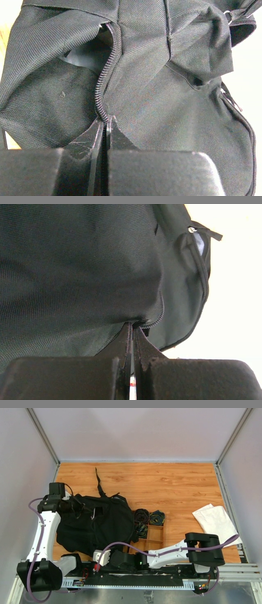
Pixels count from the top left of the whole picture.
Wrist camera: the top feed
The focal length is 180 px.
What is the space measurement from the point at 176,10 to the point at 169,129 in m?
0.135

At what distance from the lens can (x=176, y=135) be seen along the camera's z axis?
227 mm

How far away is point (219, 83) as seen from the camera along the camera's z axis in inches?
12.41

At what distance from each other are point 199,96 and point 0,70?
26.6 centimetres

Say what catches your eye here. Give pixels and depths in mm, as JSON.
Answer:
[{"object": "zipper track", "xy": [103, 77], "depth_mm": 126}]

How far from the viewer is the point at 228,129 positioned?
10.68 inches

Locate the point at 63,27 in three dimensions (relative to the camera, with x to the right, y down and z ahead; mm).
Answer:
(-50, -52, 126)

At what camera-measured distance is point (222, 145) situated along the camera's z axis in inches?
9.86

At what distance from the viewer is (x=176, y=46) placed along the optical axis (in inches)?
7.24

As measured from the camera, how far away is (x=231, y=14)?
21.0 centimetres

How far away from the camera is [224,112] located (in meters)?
0.284

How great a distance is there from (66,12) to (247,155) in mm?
284

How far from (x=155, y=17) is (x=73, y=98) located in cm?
11.0

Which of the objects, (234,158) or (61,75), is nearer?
(61,75)

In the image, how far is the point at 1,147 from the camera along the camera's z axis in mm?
158

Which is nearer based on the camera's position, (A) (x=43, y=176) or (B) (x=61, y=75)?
(A) (x=43, y=176)

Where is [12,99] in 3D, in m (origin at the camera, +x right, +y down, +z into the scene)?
(-0.094, 0.001, 0.130)

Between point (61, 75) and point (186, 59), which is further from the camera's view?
point (186, 59)
